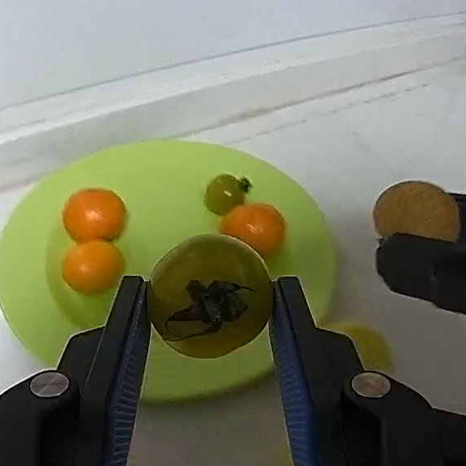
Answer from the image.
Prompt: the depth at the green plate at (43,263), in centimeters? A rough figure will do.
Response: 31 cm

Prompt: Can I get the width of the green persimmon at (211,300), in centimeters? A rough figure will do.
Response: 3 cm

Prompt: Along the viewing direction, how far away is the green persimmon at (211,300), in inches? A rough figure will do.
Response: 4 in

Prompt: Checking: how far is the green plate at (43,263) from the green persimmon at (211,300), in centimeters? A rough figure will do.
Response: 23 cm

